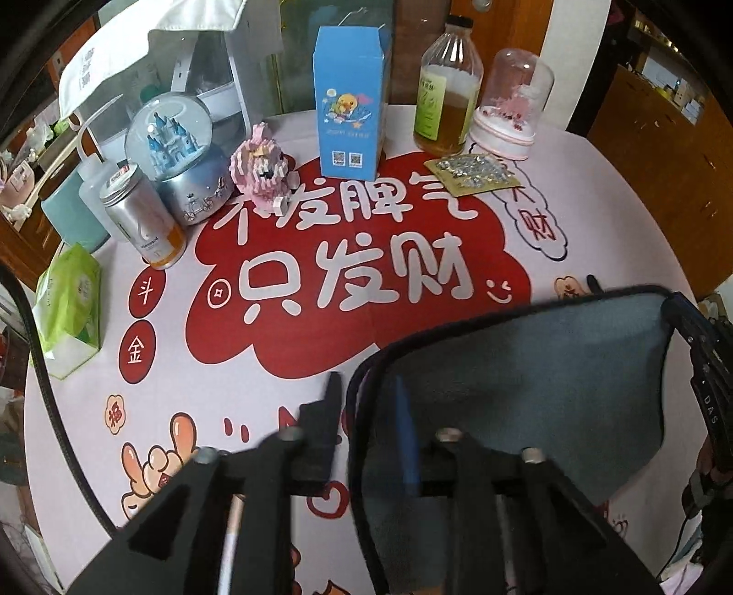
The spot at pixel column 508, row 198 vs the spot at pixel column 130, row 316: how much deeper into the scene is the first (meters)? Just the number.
0.075

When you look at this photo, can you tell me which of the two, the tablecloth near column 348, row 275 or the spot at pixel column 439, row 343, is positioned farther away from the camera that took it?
tablecloth near column 348, row 275

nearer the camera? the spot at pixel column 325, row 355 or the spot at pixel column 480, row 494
spot at pixel column 480, row 494

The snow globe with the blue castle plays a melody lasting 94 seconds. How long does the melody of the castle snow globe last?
94 seconds

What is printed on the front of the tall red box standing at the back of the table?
The box is blue; it shows a yellow cartoon character.

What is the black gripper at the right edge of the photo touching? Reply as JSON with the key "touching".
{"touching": "corner of a dark grey mat with a black border"}

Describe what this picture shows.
A table with a white and red cloth printed with Chinese characters holds a snow globe, a bottle, a box and other small items around its edge, with robot grippers in the foreground and at the right.

